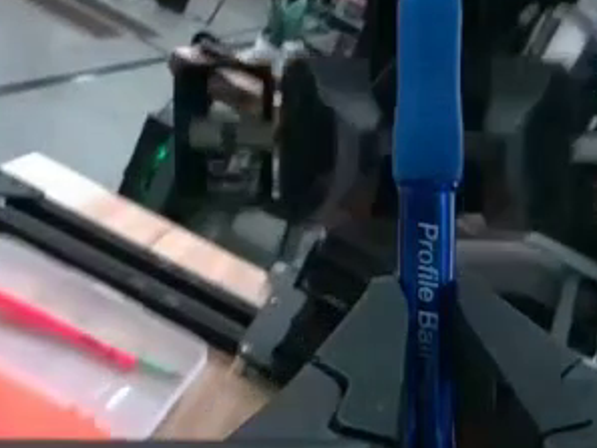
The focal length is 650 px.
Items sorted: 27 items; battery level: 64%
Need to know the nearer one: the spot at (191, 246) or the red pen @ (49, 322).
The red pen @ (49, 322) is closer to the camera.
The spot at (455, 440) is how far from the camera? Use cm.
Estimated at 8.9 centimetres.
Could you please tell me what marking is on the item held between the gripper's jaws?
Pale lettering starting with "Profile"
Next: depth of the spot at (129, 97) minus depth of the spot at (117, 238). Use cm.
Estimated 323.3 centimetres.
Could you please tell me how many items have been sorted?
27 items have been sorted.
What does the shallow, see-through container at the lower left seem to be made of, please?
It seems to be made of translucent plastic.
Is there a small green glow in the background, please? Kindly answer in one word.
Yes
